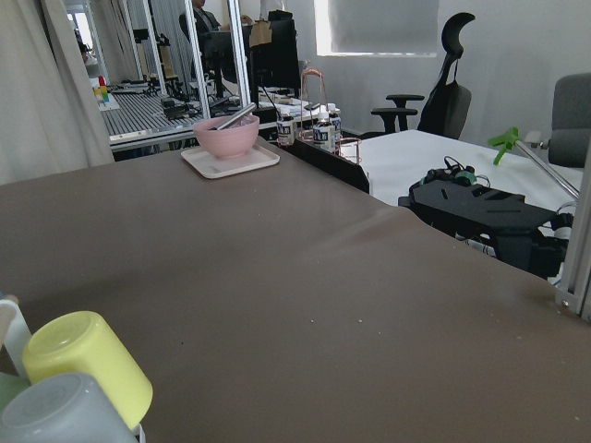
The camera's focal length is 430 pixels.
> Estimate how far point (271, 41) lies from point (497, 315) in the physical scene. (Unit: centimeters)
That's roughly 196.4cm.
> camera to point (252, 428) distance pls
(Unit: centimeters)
Somewhere near 40.6cm.
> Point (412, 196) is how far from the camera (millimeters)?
It's 834mm away.
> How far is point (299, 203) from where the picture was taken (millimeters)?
Somewhere near 898mm.
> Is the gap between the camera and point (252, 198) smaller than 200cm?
Yes.
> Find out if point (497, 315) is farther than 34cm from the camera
Yes.
